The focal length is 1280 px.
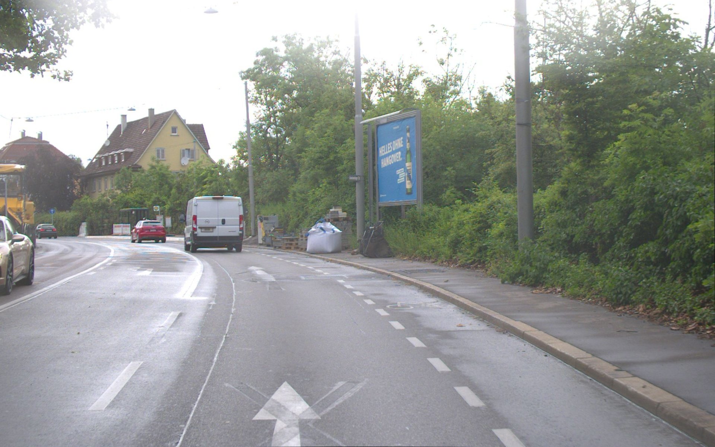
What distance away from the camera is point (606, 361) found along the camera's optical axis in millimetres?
11415

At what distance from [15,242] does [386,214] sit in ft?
69.8

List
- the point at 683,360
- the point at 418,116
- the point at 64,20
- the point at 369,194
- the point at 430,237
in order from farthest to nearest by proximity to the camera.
1. the point at 369,194
2. the point at 418,116
3. the point at 430,237
4. the point at 64,20
5. the point at 683,360

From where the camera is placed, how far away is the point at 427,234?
35681 mm

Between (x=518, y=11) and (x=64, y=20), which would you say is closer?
(x=518, y=11)

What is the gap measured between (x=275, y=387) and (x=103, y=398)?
144 cm

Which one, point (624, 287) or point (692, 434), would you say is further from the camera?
point (624, 287)

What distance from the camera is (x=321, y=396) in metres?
10.2

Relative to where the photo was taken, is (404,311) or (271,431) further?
(404,311)

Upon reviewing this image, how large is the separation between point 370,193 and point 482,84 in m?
6.09

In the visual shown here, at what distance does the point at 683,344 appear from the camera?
12557mm

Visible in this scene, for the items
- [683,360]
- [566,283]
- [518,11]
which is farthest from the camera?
[518,11]

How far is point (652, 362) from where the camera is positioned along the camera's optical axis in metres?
11.2

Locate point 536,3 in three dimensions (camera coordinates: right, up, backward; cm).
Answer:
(318, 374, -2235)

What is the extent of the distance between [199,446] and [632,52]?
609 inches

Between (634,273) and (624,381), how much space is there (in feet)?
20.0

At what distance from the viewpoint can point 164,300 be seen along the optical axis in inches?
802

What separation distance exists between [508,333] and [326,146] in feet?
151

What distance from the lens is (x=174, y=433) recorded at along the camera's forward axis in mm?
8620

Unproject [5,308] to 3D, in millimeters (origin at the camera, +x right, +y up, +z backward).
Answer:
(-5196, -1315, -18955)

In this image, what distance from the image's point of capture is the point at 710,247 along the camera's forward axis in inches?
573

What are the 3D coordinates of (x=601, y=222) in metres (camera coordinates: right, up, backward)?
(3.68, -0.06, -19.07)

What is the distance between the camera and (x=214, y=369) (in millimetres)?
12019
